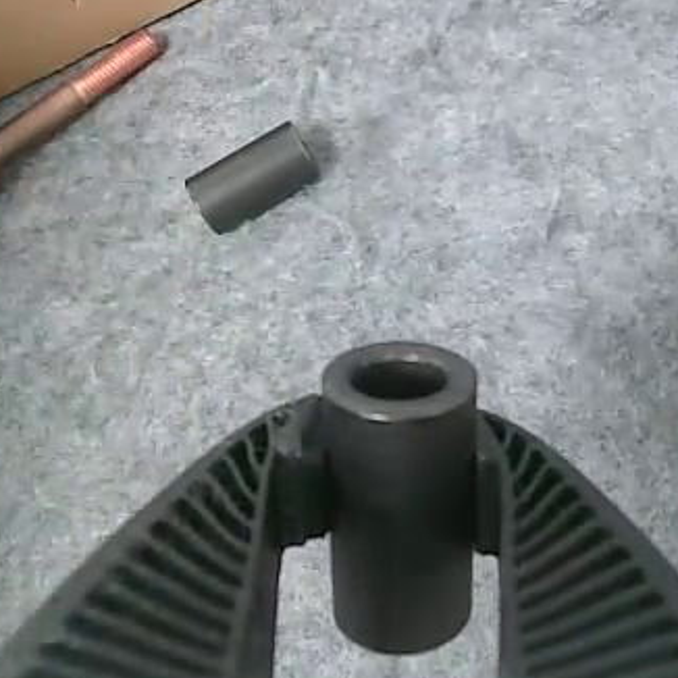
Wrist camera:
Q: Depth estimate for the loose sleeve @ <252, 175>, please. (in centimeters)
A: Approximately 25.7 centimeters.
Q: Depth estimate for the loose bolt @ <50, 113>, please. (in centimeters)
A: Approximately 28.8 centimeters.
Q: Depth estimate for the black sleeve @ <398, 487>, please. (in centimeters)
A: Approximately 11.9 centimeters.
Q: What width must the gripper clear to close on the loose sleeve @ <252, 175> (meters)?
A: Approximately 0.019 meters.
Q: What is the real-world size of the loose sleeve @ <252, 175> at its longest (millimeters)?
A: Approximately 34 millimeters.
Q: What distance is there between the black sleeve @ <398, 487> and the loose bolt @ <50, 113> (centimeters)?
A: Approximately 21.9 centimeters.
